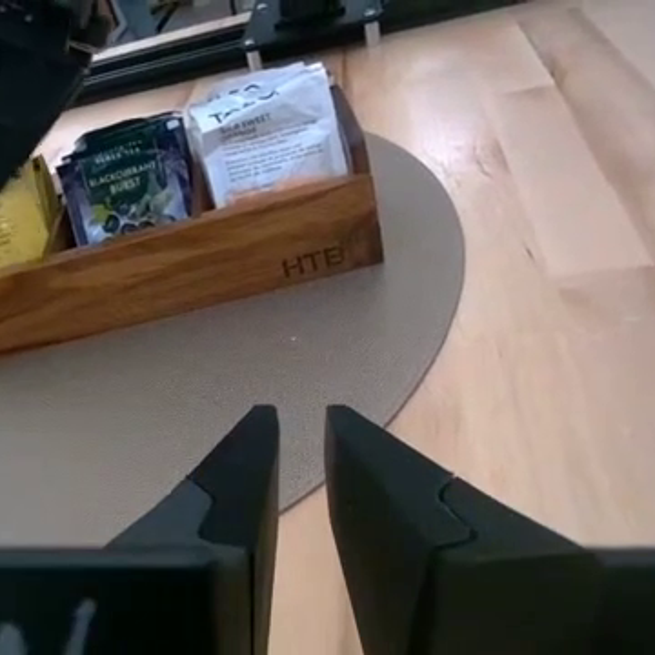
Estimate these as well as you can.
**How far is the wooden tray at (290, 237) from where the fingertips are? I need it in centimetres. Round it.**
About 18 centimetres from the wooden tray at (290, 237).

